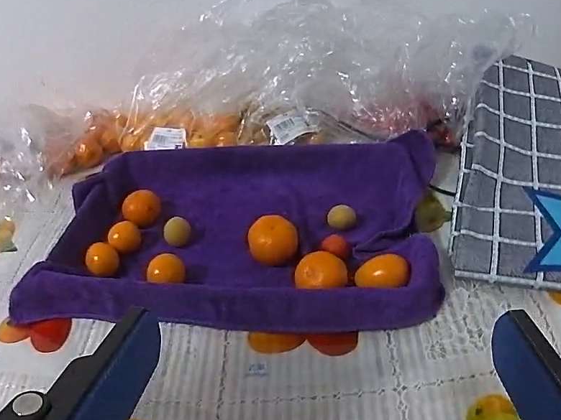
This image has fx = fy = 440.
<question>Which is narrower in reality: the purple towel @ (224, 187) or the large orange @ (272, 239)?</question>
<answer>the large orange</answer>
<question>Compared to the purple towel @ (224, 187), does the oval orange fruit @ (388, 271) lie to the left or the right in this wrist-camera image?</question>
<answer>right</answer>
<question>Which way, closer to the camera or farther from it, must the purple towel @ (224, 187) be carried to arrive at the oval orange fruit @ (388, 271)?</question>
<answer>closer</answer>
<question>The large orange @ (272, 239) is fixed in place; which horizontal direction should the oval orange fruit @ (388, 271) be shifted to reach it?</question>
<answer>left</answer>
